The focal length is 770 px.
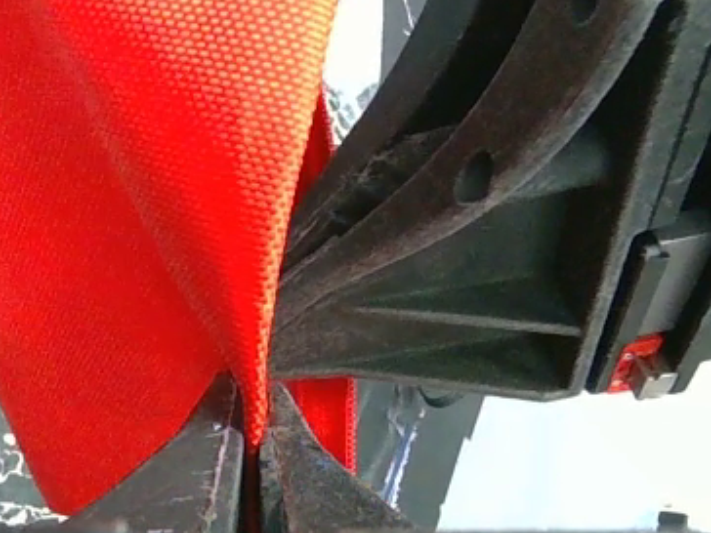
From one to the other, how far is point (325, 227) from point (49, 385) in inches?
2.61

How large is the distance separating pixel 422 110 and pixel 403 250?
29 millimetres

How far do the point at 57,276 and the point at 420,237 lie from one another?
0.07 m

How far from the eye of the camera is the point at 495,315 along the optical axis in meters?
0.15

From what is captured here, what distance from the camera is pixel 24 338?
0.478 feet

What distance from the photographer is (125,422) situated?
14.9 centimetres

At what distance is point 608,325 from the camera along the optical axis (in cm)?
15.1

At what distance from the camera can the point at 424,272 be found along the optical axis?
0.15m

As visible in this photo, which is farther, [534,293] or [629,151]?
[534,293]

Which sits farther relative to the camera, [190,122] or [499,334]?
[499,334]

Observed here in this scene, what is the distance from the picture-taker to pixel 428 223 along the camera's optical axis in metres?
0.14

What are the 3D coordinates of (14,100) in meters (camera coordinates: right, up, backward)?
(-0.054, 0.026, -0.116)

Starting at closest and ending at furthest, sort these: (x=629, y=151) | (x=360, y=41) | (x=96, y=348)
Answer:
(x=629, y=151) < (x=96, y=348) < (x=360, y=41)

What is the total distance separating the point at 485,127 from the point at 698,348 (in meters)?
0.06

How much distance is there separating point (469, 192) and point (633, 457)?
694 millimetres

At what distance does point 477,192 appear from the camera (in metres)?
0.13

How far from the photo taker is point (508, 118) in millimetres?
123

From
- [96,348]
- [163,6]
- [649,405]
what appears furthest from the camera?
[649,405]

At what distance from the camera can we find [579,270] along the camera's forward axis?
146mm

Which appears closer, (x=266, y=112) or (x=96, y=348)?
(x=266, y=112)

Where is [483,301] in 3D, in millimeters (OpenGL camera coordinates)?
(25, -7, -156)

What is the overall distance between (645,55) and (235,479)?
77mm

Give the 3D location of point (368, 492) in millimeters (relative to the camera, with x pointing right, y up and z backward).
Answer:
(1, -27, -90)
